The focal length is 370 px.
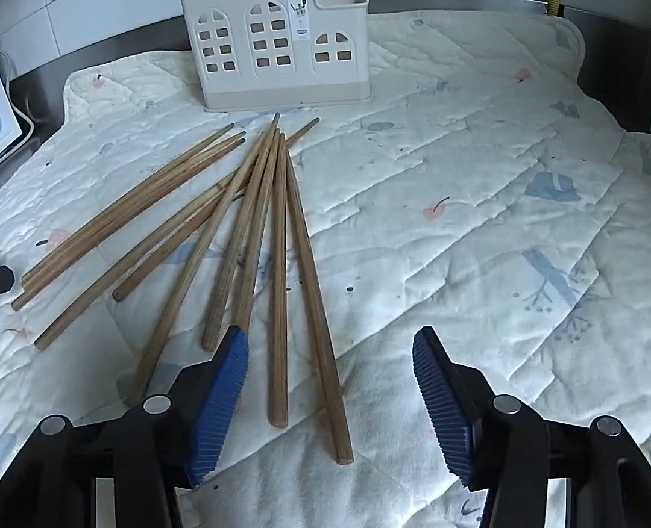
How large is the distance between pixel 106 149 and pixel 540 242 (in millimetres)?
429

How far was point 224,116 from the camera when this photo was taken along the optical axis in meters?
0.37

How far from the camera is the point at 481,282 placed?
17.9 cm

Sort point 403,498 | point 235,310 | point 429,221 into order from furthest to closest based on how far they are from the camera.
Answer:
point 429,221 → point 235,310 → point 403,498

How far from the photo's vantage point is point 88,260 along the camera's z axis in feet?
0.74

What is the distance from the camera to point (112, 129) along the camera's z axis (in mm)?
400

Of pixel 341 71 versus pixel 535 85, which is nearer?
pixel 341 71

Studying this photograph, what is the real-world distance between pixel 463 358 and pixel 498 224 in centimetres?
9.7

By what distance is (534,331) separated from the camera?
155mm

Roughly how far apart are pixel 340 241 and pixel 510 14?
387 millimetres

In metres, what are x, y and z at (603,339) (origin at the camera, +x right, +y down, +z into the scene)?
(0.136, 0.040, 0.143)

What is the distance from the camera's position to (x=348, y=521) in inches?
4.31

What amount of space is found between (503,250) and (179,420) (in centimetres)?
18.3

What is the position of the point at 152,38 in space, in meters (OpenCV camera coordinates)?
(-0.250, -0.320, 0.418)

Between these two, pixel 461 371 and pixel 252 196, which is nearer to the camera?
pixel 461 371

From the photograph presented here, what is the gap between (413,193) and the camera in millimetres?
237

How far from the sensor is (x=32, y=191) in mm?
320

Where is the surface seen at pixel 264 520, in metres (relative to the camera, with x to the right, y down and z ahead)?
(-0.022, 0.094, 0.111)

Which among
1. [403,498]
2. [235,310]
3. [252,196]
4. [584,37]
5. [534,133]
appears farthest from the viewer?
[584,37]

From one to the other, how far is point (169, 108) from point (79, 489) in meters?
0.47

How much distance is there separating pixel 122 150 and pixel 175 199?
150 mm

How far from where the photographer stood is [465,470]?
6.7 cm

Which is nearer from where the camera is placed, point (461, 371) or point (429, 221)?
point (461, 371)
